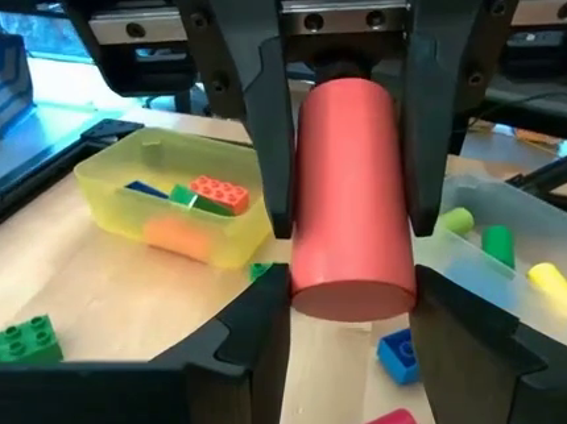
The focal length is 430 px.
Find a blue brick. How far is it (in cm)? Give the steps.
Position in the image: (396, 357)
Opposite edges: (391, 333), (402, 383)
Span in pixels = sqrt((402 - 391)^2 + (383 - 333)^2) = 51 px
Real span ≈ 3.6 cm
Depth = focal length * real span / span in pixels = 430 * 3.6 / 51 = 30.4 cm
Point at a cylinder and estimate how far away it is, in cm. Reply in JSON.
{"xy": [352, 249], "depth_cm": 9.0}
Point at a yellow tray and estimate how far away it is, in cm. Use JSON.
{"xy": [161, 157], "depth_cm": 51.4}
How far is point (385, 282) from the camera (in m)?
0.09
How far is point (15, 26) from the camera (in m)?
2.77
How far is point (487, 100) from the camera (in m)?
0.69
